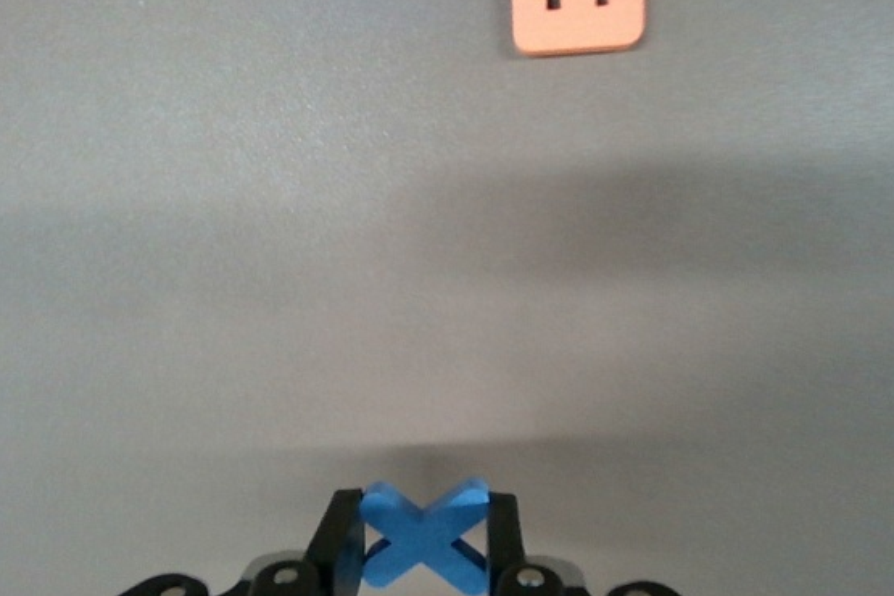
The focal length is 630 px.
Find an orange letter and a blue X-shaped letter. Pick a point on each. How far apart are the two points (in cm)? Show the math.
Orange letter: pixel (579, 8), depth ≈ 15.2 cm
Blue X-shaped letter: pixel (424, 532), depth ≈ 15.2 cm
Offset in the image plane ≈ 13.3 cm
Depth offset = 15.2 − 15.2 = 0.0 cm
Total distance = √(offset in the image plane² + depth offset²) = √(13.3² + 0.0²) = 13.3 cm
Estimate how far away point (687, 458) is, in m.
0.182
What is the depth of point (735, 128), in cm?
16.1
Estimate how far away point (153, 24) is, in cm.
16.8
